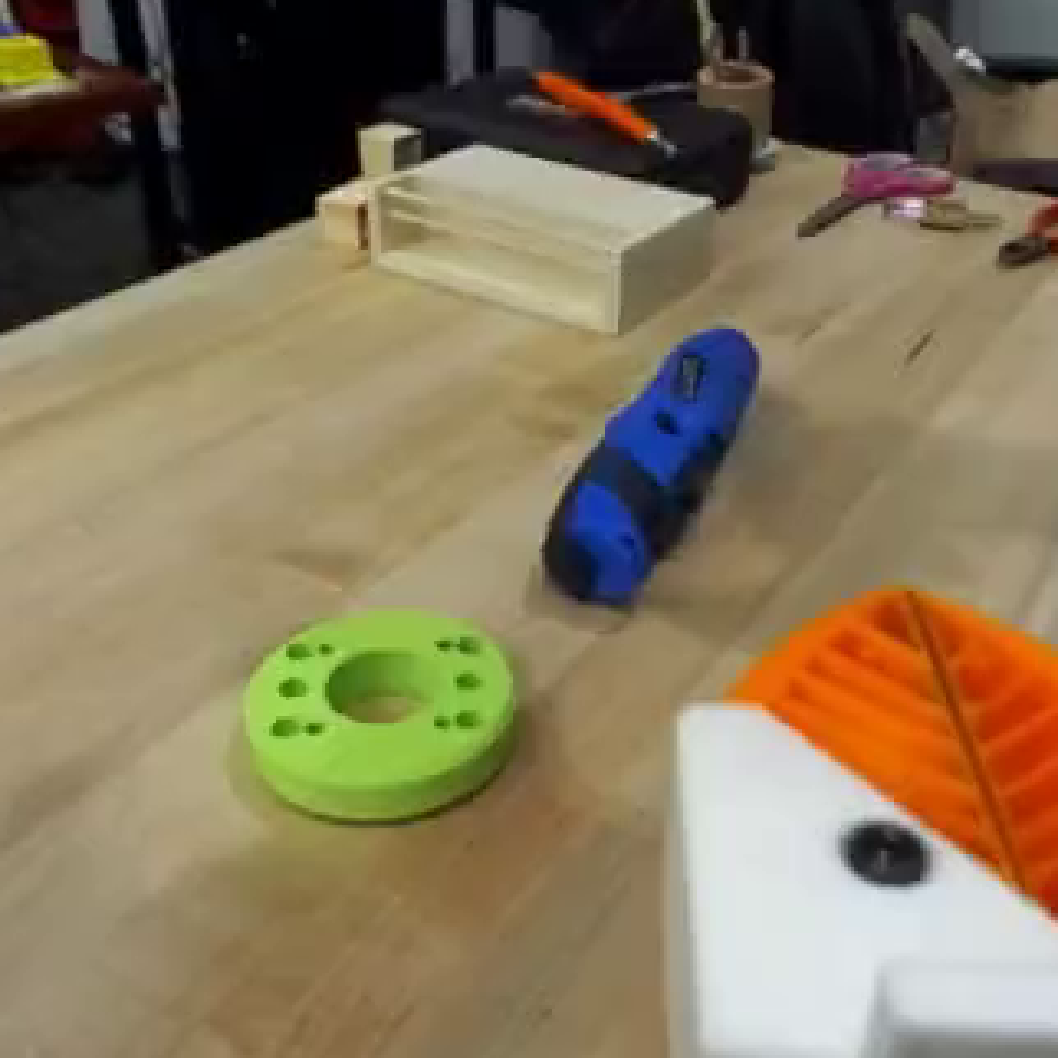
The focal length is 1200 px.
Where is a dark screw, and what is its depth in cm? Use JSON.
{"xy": [882, 849], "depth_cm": 11.3}
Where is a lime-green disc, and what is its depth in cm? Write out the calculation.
Pixel: (379, 701)
Edge pixels: (244, 716), (510, 716)
Size in the image = 510 − 244 = 266 px
Physical size ≈ 8.4 cm
Distance = focal length × physical size / size in the image = 1200 × 8.4 / 266 = 37.9 cm
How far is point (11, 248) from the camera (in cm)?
301.9
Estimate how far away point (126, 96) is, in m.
1.485
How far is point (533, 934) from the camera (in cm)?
33.9
